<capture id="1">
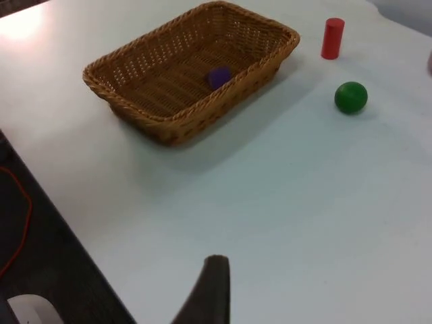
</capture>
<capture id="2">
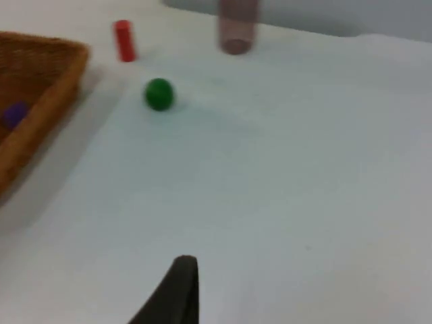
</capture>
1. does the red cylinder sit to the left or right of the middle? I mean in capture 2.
Left.
